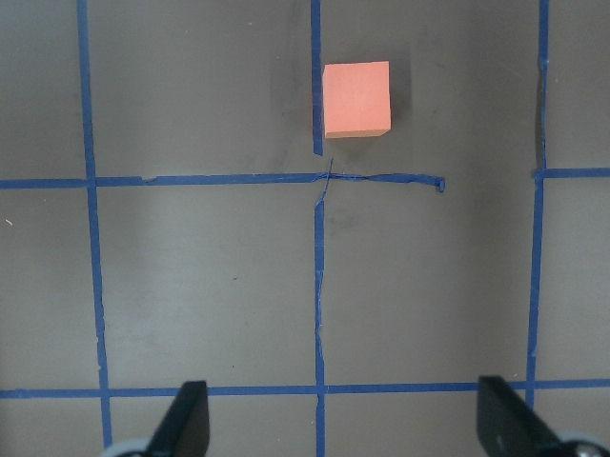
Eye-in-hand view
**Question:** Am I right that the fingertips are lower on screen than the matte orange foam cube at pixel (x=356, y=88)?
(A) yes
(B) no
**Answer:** (A)

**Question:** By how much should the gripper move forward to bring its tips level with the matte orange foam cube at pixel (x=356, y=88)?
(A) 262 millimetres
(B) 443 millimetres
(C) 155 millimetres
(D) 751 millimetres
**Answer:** (A)

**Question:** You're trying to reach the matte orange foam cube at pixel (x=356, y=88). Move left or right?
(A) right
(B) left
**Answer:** (A)

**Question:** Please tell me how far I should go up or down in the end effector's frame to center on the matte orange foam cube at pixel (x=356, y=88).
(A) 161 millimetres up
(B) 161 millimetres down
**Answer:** (A)

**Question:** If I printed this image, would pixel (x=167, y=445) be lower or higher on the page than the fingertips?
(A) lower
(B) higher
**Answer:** (A)

